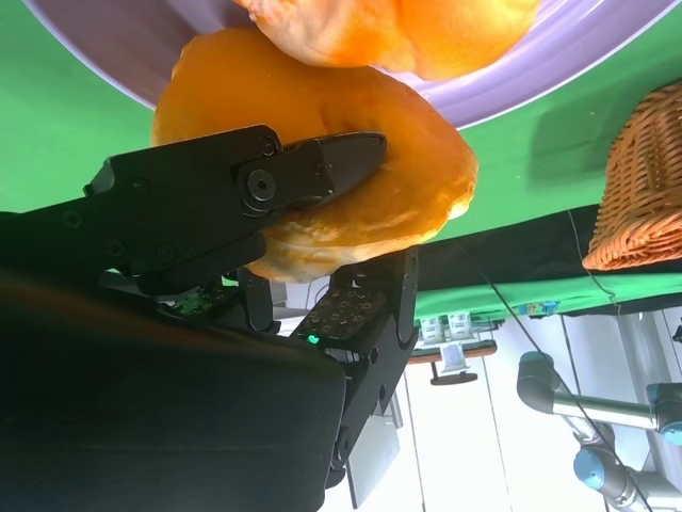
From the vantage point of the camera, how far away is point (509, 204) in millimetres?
426

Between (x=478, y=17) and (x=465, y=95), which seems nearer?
(x=478, y=17)

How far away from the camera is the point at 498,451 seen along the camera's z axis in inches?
63.13

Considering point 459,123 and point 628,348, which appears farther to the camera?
point 628,348

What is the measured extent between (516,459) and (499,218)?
58.23 inches

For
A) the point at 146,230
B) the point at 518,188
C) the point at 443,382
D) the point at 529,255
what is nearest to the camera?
the point at 146,230

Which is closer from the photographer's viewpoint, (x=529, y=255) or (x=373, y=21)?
(x=373, y=21)

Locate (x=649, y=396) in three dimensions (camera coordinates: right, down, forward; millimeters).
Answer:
(878, 410, 1185)

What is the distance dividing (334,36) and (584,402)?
4.592 feet

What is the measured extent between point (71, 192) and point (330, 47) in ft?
0.778

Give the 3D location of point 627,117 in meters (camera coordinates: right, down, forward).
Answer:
(0.190, -0.093, 0.277)

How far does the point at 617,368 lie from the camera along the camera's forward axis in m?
1.526

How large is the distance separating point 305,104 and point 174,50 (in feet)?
0.170

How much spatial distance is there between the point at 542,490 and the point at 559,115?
5.674 feet

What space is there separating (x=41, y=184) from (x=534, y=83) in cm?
28.3

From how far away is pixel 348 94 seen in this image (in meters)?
0.150

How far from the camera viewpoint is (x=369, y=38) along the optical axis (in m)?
0.106

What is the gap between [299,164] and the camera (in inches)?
4.37

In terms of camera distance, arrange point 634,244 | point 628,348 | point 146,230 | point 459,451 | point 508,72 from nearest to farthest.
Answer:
1. point 146,230
2. point 508,72
3. point 634,244
4. point 628,348
5. point 459,451

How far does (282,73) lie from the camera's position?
0.472 ft

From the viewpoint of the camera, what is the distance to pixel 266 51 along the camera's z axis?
0.477ft

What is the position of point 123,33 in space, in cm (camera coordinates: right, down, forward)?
(-7.1, -7.1, 13.1)

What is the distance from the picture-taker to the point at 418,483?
65.56 inches
